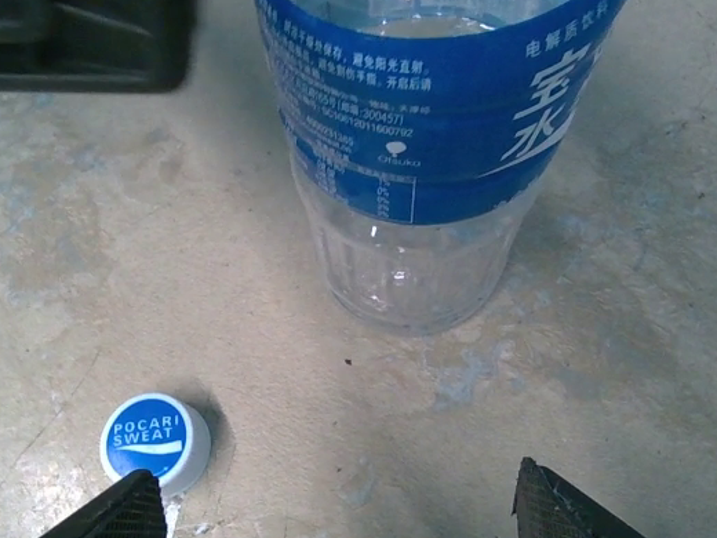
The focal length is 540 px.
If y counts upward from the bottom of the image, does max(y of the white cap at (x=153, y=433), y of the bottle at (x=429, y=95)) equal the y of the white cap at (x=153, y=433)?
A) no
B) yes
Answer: A
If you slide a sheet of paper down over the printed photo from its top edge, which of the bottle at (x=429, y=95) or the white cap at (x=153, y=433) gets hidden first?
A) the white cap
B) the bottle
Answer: B
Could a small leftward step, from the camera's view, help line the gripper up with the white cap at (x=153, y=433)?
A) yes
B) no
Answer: A
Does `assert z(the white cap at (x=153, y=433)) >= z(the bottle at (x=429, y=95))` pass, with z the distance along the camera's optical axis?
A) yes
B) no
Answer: A
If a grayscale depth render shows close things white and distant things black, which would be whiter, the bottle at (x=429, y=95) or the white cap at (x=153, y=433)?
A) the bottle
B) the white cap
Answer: A
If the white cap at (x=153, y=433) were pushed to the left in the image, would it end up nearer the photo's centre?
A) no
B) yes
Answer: A
